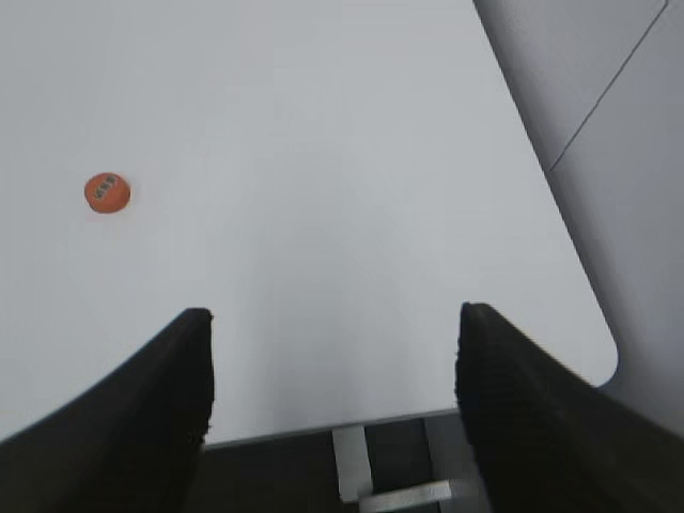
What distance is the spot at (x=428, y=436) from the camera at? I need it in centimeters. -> Estimated at 109.5cm.
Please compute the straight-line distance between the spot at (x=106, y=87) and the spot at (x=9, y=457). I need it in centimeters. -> Around 42.1cm.
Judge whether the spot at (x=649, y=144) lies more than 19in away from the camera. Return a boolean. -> False
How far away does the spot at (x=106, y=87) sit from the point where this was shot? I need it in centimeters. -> Maybe 43.0cm.
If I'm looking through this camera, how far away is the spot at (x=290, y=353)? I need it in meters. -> The depth is 0.343m.
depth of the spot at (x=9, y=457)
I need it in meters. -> That's 0.066m.
